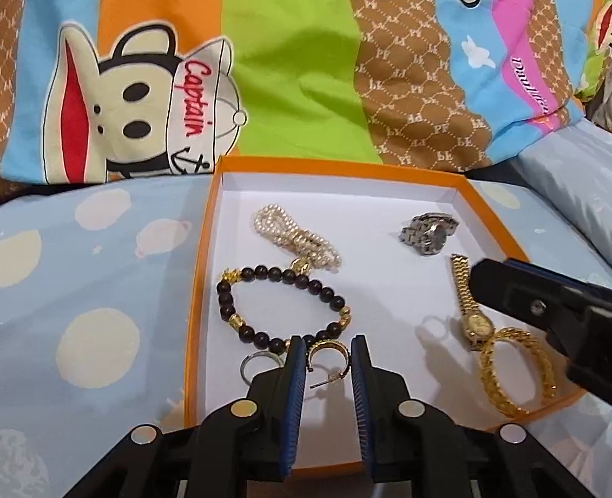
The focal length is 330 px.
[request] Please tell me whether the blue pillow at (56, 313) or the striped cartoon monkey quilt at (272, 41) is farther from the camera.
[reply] My answer is the striped cartoon monkey quilt.
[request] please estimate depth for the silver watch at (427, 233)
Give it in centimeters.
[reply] Estimated at 22 centimeters.
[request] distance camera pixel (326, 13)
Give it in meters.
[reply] Roughly 0.30 meters.
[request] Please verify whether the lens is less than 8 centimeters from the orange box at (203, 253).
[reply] No
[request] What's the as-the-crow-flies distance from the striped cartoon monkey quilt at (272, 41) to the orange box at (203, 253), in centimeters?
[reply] I get 25 centimeters.
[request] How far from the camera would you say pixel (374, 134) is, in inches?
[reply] 14 inches.
